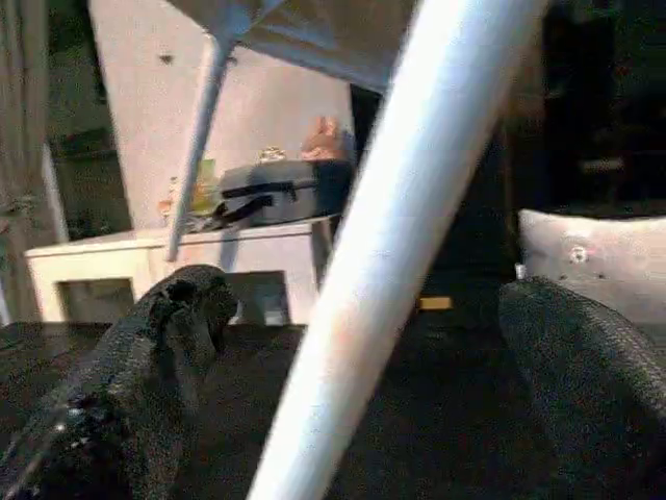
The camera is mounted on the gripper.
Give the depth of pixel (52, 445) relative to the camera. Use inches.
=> 2.2
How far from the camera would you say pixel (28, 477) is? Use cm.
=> 5.3
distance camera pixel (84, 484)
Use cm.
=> 5.8
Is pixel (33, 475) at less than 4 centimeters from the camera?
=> No
